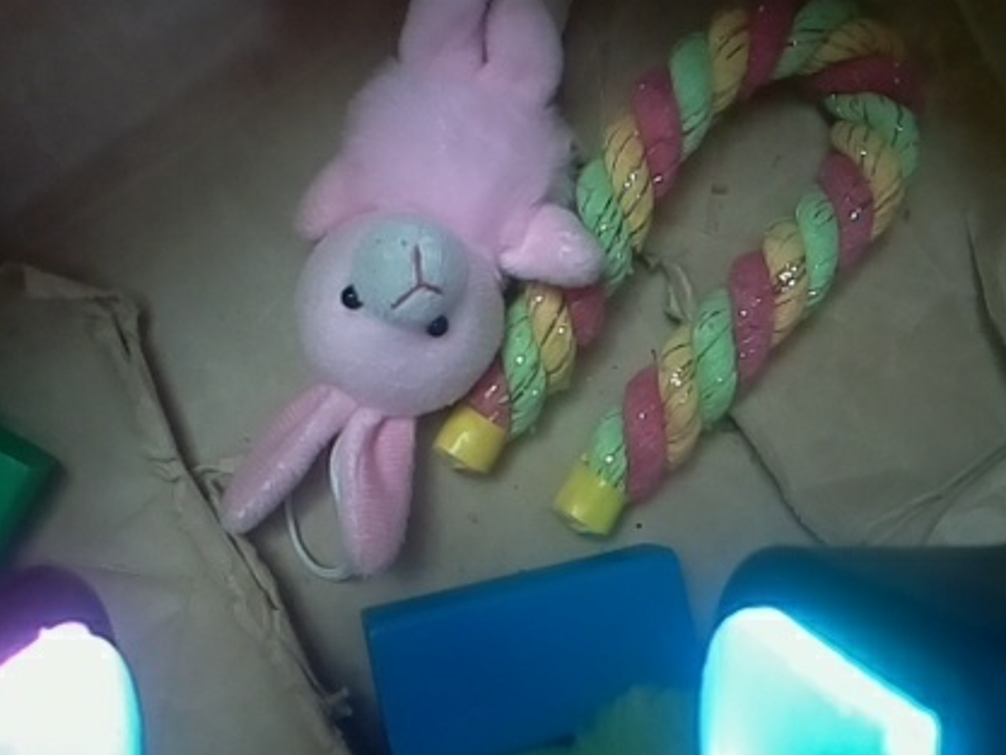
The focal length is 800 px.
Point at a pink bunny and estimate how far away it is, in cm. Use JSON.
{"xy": [442, 186], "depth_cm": 14.0}
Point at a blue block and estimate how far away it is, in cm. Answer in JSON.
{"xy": [490, 669], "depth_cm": 14.7}
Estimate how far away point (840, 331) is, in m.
0.17
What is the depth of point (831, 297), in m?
0.17
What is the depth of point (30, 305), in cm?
16.0
